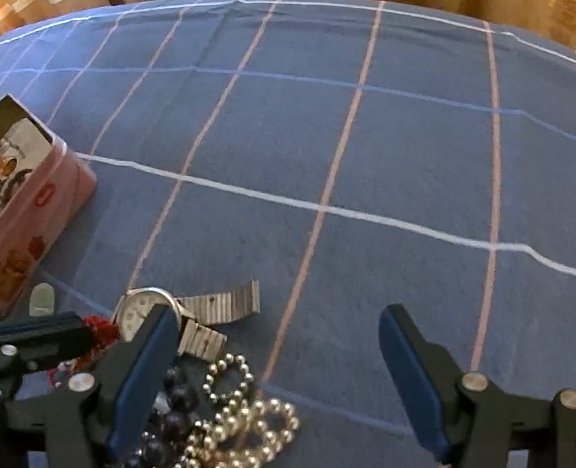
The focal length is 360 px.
[request] How far into the scene is pixel (511, 66), counting from the camera (inches)? Round it.
[reply] 8 in.
[request] how far pixel (569, 208) from pixel (213, 157)
Report lengths in inches. Round it.
[reply] 8 in.
[request] Pixel (207, 156) is how far from the camera (inches)? Round it.
[reply] 8 in.
[request] How far apart, point to point, are pixel (200, 133) and pixel (364, 427) (inches)? Round it.
[reply] 8 in.
[request] Is pixel (200, 133) more distant from the camera than 6 in? (Y/N)
[reply] Y.
[request] Which of pixel (126, 327) and pixel (213, 157) is at the greater distance from the camera?
[reply] Pixel (213, 157).
